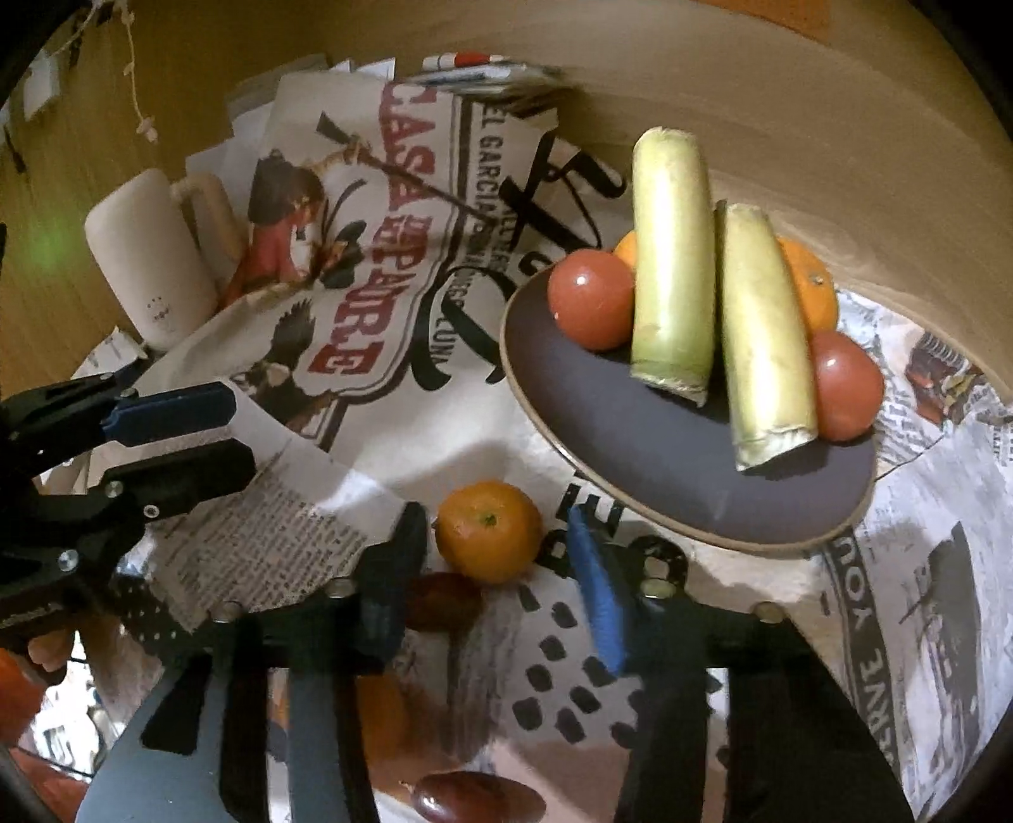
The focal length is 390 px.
Could you tell me the width of the orange near (x=487, y=524)? Roughly is fine. Answer in a sentence. Answer: From the image, the width of the orange near (x=487, y=524) is estimated at 3 cm.
Which one is more distant from the lens: the dark plate or the orange near (x=487, y=524)? Answer in a sentence. Answer: Of the pair the dark plate and the orange near (x=487, y=524), the one farther out is the dark plate.
